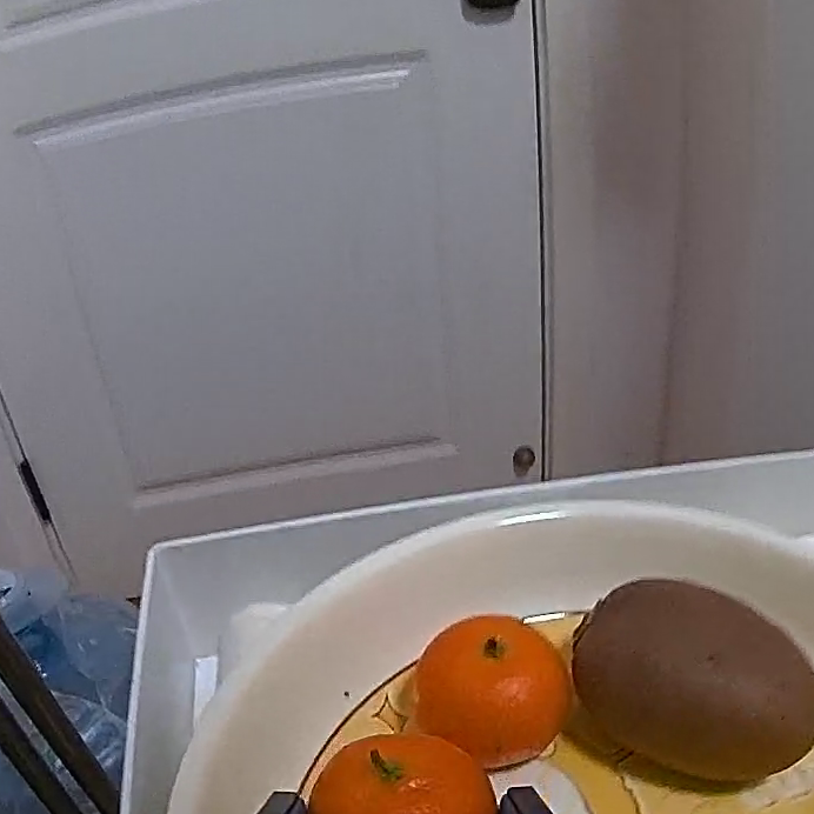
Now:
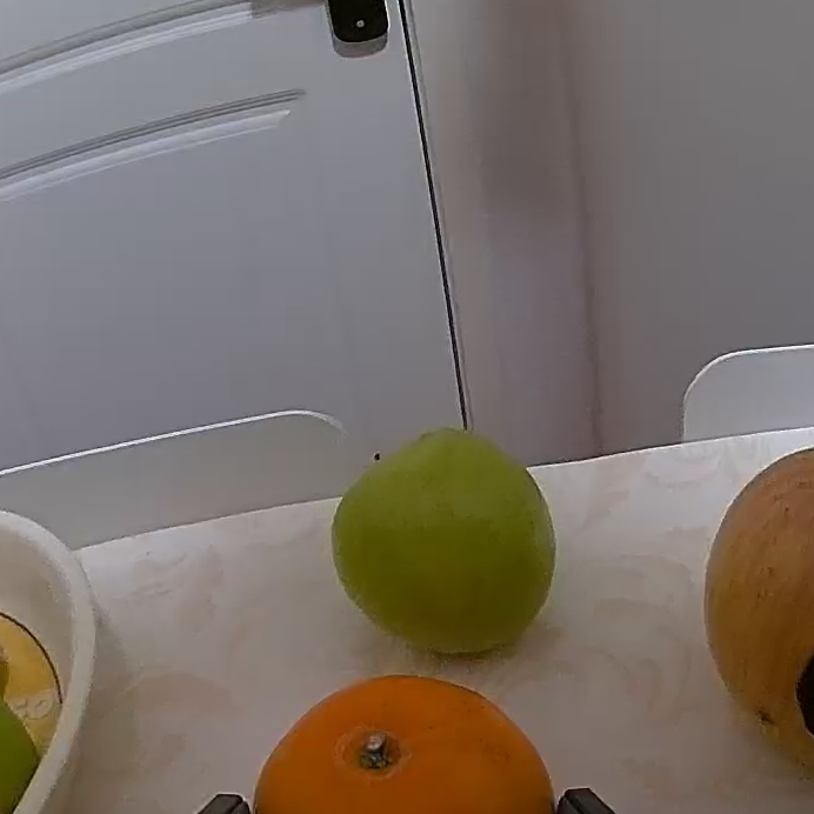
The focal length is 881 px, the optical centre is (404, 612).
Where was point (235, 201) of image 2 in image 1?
[344, 161]
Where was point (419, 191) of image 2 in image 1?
[530, 167]
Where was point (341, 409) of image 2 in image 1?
[426, 381]
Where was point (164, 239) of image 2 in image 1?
[263, 194]
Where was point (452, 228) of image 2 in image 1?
[557, 207]
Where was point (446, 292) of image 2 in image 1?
[544, 269]
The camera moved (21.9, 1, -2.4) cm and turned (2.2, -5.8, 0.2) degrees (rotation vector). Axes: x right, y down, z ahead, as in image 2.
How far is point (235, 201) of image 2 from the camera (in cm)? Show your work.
In image 1: (344, 161)
Lens distortion: too large to triangulate
Depth by eye ≈ 93.1 cm
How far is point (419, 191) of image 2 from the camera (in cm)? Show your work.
In image 1: (530, 167)
Lens distortion: too large to triangulate
Depth by eye ≈ 93.5 cm
